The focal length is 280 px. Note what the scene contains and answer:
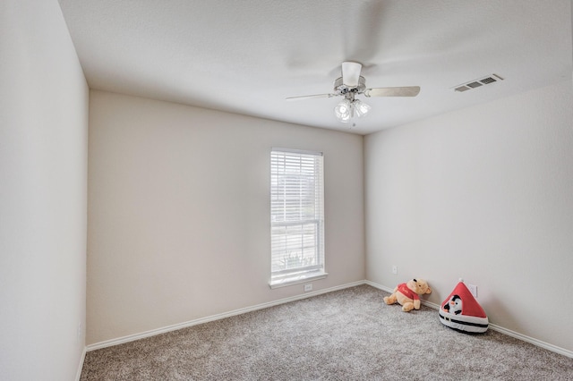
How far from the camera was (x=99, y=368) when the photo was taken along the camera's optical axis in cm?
228

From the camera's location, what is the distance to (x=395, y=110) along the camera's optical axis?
3.28 meters

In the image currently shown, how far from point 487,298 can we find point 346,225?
1911 millimetres

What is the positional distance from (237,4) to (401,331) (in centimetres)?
321

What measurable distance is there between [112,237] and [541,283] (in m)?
4.07

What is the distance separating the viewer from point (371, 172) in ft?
14.5

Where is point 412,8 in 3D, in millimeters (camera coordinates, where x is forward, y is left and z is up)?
(1518, -688, 997)

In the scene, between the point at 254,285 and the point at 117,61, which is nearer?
the point at 117,61

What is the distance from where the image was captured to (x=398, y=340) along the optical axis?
2.72m

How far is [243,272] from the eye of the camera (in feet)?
11.1

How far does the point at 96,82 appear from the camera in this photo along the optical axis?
2467 millimetres

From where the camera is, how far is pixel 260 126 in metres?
3.57

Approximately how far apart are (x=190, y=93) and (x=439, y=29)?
215 cm

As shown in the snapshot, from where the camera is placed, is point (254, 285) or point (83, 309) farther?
point (254, 285)

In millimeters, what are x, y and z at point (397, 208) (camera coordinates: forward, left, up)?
(3990, -1604, -264)

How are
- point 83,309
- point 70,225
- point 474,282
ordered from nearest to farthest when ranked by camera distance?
point 70,225 < point 83,309 < point 474,282

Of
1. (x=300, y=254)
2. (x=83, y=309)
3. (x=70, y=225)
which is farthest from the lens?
(x=300, y=254)

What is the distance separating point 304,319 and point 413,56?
111 inches

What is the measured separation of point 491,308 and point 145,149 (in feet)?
13.1

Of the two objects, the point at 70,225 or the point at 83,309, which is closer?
the point at 70,225

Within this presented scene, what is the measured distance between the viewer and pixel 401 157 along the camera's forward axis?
394 centimetres

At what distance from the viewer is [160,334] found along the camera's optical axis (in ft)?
9.29

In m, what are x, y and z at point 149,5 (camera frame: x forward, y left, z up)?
(1.51, 0.75, 1.01)
